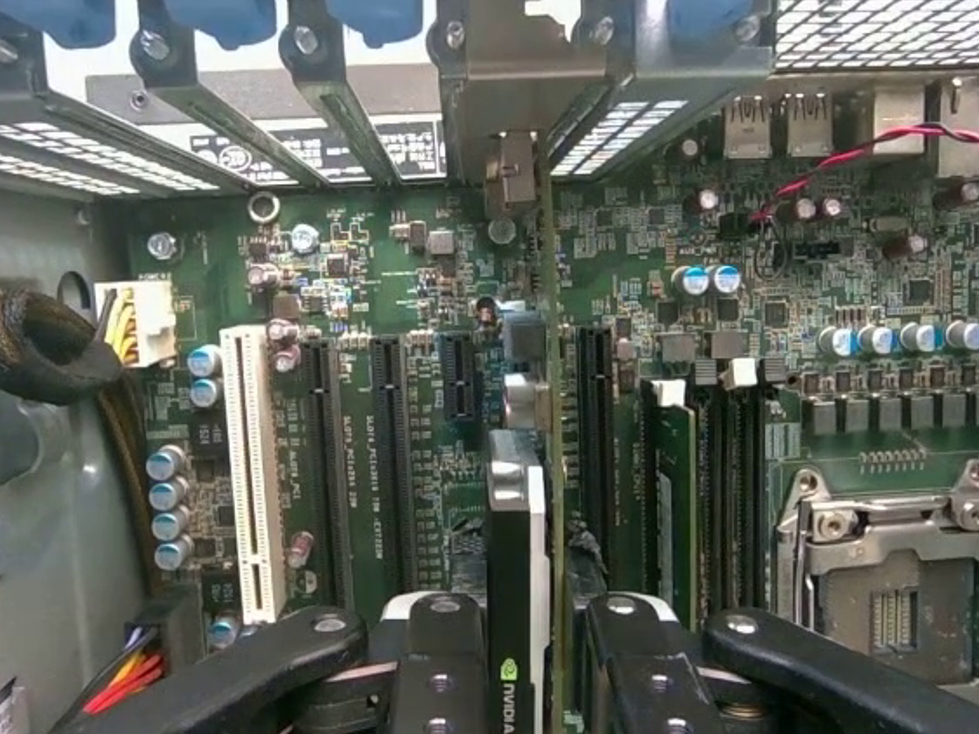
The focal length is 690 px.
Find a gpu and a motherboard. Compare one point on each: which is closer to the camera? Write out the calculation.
Gpu: pixel (520, 522), depth ≈ 14.2 cm
Motherboard: pixel (402, 286), depth ≈ 20.4 cm
Compare the depths: 14.2 < 20.4
Closer to the camera: gpu
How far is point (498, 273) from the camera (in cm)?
20.5
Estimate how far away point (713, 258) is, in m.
0.206
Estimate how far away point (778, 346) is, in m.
0.209
